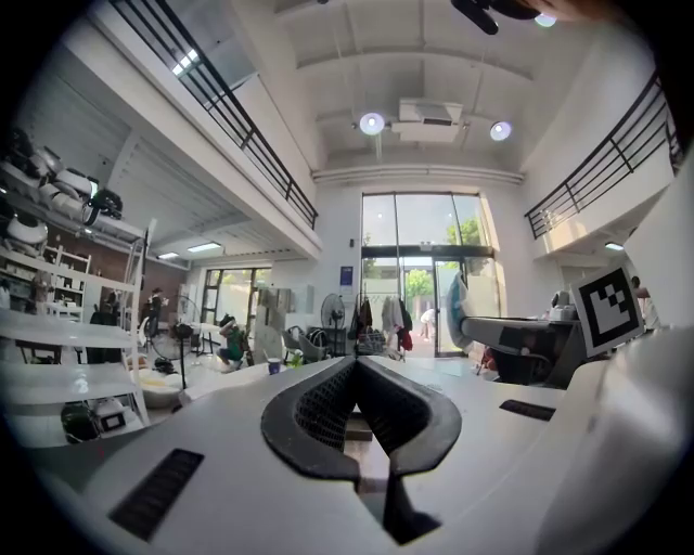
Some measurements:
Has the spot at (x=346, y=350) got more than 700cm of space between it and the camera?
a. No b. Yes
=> a
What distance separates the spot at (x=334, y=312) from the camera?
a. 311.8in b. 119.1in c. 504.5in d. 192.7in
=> b
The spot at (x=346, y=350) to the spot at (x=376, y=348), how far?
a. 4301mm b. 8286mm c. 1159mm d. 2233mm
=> c
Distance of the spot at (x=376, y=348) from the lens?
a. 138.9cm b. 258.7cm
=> b
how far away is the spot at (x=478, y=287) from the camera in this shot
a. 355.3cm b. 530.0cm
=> a
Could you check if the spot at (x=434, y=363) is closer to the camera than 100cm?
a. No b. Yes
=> a
